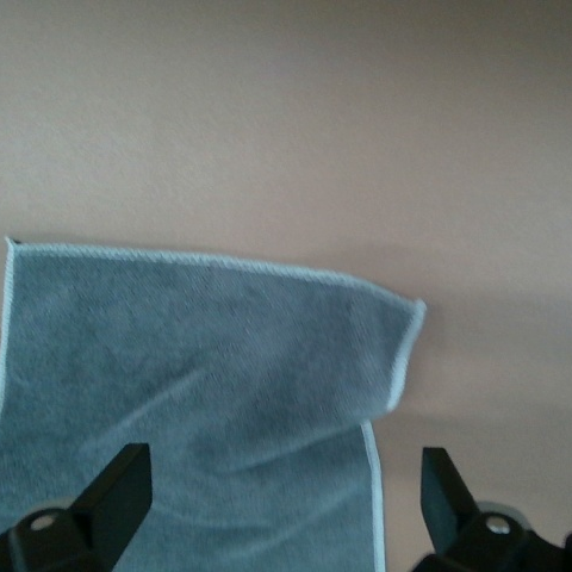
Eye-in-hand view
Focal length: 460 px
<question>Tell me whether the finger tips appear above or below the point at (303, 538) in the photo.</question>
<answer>In the photo, the finger tips are above the point at (303, 538).</answer>
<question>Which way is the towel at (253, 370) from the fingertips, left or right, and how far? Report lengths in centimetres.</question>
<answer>Probably 2.7cm left.</answer>
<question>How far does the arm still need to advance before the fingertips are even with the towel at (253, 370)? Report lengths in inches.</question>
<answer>Roughly 3.8in.</answer>
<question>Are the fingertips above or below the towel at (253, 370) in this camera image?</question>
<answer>The fingertips appear below the towel at (253, 370) in the camera image.</answer>
